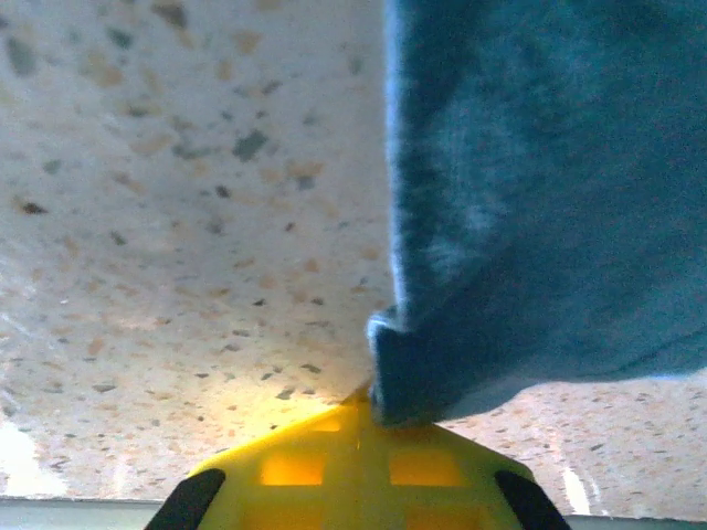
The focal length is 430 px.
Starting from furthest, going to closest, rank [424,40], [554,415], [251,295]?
[554,415] → [251,295] → [424,40]

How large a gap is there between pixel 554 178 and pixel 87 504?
0.141 m

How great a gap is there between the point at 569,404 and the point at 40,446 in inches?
4.58

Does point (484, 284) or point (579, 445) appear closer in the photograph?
point (484, 284)

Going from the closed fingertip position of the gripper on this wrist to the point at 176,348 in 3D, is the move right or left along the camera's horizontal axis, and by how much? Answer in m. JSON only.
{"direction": "left", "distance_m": 0.030}

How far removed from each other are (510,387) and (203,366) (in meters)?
0.059

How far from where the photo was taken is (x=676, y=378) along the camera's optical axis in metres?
0.095

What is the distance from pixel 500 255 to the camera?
58mm

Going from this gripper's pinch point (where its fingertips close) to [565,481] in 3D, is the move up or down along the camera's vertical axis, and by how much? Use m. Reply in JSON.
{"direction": "down", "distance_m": 0.042}

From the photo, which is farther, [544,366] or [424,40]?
[544,366]

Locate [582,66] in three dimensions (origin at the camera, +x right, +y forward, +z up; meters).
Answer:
(0.023, 0.043, 0.020)

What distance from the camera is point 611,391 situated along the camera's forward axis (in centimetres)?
9.7

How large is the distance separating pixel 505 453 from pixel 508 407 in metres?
0.031

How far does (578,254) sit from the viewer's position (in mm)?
61

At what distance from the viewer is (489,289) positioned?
0.063 meters

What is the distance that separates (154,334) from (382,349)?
35 mm

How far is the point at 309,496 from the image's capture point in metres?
0.058

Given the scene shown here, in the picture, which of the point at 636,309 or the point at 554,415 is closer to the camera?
the point at 636,309

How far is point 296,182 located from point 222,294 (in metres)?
0.022

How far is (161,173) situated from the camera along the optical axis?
45 mm

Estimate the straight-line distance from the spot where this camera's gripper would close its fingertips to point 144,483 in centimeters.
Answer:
6.1

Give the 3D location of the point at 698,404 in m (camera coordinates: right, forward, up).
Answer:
(0.088, 0.109, -0.036)

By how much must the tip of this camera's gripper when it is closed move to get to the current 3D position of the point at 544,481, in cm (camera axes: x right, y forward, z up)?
(6.4, 5.3, -4.0)

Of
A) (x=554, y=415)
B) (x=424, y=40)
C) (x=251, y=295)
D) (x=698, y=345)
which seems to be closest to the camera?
(x=424, y=40)

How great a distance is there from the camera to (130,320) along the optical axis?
0.062 m

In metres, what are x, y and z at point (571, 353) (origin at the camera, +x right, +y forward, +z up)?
(0.040, 0.077, -0.016)

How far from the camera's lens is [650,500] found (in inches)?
7.24
